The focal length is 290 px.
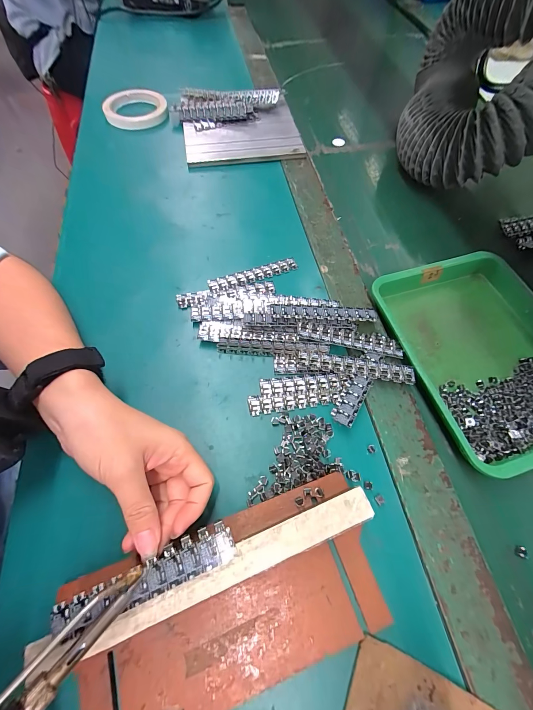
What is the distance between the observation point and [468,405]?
0.904 ft

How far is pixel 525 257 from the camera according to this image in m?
0.374

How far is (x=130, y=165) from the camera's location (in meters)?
0.429

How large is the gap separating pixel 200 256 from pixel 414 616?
38.7 centimetres

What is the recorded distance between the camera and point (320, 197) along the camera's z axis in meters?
0.408

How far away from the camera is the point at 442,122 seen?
1.215ft

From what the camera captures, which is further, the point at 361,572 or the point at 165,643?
the point at 361,572

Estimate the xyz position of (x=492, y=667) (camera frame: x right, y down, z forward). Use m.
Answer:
(0.150, 0.208, 0.194)

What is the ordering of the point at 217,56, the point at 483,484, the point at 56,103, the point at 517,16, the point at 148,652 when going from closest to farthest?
the point at 148,652 < the point at 483,484 < the point at 517,16 < the point at 217,56 < the point at 56,103

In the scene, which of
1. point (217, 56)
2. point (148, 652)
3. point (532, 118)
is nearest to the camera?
point (148, 652)

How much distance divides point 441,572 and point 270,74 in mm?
802

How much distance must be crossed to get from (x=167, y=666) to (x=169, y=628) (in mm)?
19

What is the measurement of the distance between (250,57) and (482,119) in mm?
515

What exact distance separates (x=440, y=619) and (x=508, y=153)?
18.94 inches

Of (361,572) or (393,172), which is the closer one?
(361,572)

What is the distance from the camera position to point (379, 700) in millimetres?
185

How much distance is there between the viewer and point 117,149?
448 mm

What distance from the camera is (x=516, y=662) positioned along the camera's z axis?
196mm

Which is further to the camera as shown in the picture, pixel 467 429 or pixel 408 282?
pixel 408 282

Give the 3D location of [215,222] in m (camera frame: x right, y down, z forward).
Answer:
(-0.067, -0.175, 0.386)

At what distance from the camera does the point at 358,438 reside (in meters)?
0.260

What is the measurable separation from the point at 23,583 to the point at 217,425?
181 millimetres

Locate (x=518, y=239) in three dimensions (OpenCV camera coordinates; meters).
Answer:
(0.329, -0.150, 0.380)
